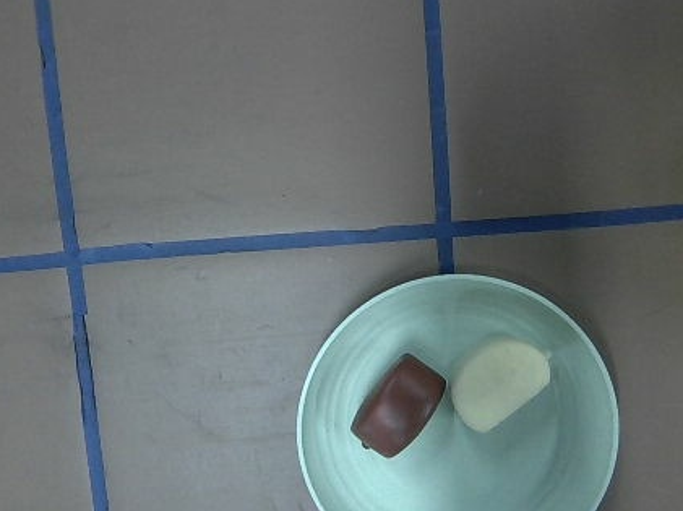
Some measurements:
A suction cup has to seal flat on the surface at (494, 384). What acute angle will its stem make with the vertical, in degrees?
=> 14 degrees
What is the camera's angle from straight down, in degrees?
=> 6 degrees
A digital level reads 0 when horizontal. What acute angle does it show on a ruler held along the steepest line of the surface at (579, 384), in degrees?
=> 41 degrees
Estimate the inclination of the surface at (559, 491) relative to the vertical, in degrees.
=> 53 degrees
